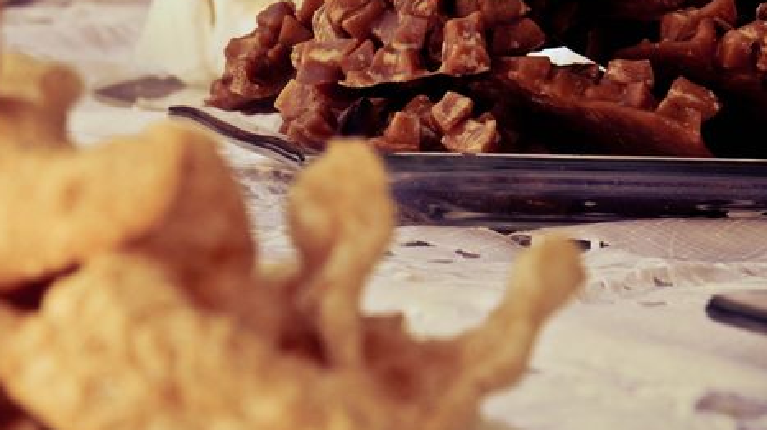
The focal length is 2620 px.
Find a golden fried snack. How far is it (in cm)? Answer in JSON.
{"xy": [248, 373], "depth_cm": 53.1}
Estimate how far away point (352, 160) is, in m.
0.547
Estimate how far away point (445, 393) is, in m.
0.543
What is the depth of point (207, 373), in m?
0.530
